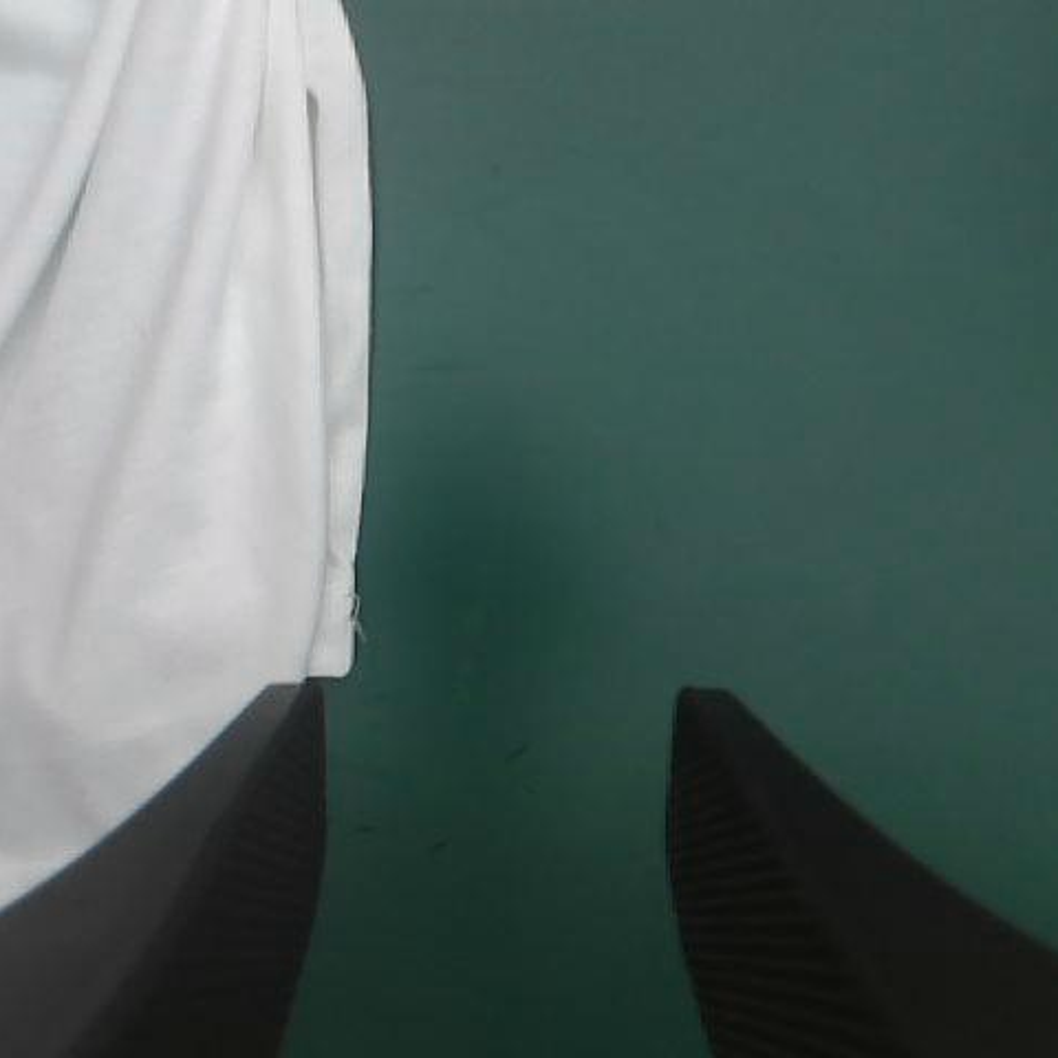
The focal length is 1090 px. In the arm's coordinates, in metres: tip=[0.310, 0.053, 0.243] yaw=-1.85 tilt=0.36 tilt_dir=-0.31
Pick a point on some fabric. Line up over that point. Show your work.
Fabric: at (78, 219)
Going straight down, the gripper lands at: (480, 600)
Gap right in the picture: about -0.105 m
Gap up in the picture: about 0.097 m
Picture right, in the arm's axes = (cos(yaw), sin(yaw)) = (cos(-1.85), sin(-1.85)) = (-0.276, -0.961)
Picture up, in the arm's axes = (-sin(yaw), cos(yaw)) = (0.961, -0.276)
Move = gap right * picture right + gap up * picture up = -0.105 * (-0.276, -0.961) + 0.097 * (0.961, -0.276) = (0.122, 0.074) m
New position = tip + move = (0.310, 0.053) + (0.122, 0.074) = (0.432, 0.127) m
Distance to move = sqrt(0.122^2 + 0.074^2) = 0.143 m
Lined up before the move (within 0.02 m)? 0.143 >= 0.02, so no
